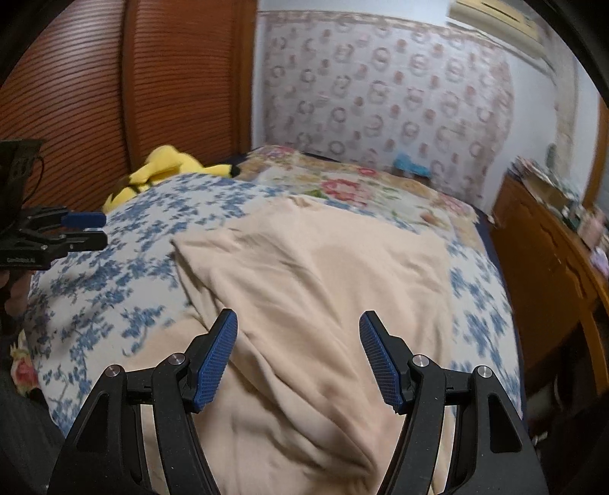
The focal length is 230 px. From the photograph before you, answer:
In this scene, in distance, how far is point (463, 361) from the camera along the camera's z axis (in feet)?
0.557

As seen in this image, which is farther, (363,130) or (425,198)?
(363,130)

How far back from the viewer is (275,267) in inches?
8.97

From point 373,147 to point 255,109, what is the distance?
1.238 m

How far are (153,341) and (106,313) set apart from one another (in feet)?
0.314

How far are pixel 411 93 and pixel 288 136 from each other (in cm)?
124.7

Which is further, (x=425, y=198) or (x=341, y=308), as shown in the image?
(x=425, y=198)

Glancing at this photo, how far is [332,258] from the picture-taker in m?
0.258

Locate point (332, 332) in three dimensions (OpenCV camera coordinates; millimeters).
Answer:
(27, 63, 178)

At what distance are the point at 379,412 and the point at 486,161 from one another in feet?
7.116

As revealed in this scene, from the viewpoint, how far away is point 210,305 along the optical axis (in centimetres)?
19.8

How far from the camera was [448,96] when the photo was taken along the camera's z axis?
1287 mm

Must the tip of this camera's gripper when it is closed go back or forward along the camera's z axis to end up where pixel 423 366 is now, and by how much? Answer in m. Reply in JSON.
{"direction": "back", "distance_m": 0.062}

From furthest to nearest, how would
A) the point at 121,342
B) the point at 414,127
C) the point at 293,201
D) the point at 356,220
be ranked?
the point at 414,127, the point at 293,201, the point at 356,220, the point at 121,342

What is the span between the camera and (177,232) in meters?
0.306

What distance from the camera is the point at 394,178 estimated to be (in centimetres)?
127.3

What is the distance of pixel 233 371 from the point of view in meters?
0.152

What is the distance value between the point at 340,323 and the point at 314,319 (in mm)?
25

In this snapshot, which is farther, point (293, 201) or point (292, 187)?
point (292, 187)

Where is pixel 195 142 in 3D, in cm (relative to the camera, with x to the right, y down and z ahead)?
(-53.0, -56.8, 103.9)

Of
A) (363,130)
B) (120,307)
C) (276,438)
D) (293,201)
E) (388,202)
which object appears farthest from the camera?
(363,130)

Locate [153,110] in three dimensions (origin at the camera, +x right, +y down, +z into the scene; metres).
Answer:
(-0.620, -0.608, 0.724)

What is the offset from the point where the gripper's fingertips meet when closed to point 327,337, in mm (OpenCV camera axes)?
(22, 28, 41)

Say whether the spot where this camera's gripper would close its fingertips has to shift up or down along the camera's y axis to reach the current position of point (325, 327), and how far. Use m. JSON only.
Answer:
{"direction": "down", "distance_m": 0.022}

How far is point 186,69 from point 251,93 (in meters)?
1.317

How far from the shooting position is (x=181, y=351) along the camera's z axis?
6.03 inches

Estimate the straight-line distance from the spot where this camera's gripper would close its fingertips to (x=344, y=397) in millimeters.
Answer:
71
